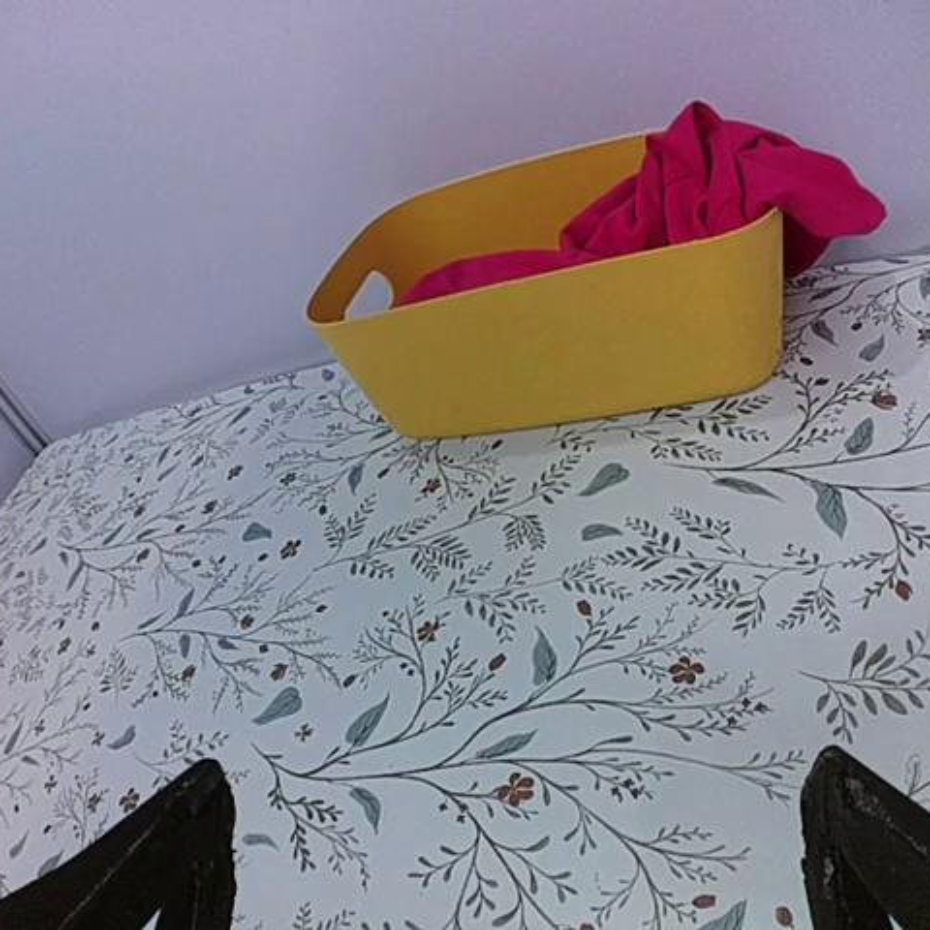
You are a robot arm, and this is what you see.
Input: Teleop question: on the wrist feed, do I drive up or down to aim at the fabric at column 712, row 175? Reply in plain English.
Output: In image space, the end effector points at the fabric at column 712, row 175 after moving up.
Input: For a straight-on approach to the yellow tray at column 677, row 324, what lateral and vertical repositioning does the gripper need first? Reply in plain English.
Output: Getting the TCP in line with the yellow tray takes 88 mm to the right and 9 mm up.
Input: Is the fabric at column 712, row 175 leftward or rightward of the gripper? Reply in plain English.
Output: Aligning the TCP with the fabric at column 712, row 175 requires a shift to the right.
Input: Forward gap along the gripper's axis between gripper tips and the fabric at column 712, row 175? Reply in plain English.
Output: Along the gripper's pointing direction, the fabric at column 712, row 175 lies ahead of the fingertips by 297 mm.
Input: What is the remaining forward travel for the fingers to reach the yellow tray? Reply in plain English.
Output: The axial distance from the jaws to the yellow tray is 274 mm.
